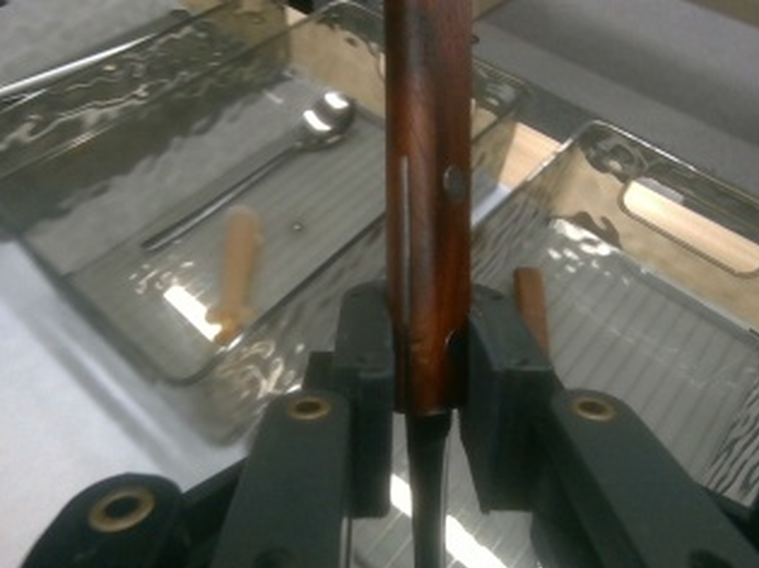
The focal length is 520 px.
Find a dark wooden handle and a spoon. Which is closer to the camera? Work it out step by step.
Dark wooden handle: pixel (427, 181), depth: about 8.5 cm
Spoon: pixel (326, 119), depth: about 36.9 cm
Depths: 8.5 < 36.9
Answer: dark wooden handle
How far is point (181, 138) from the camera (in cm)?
31.6
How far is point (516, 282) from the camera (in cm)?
31.1
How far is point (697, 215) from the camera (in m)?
0.288
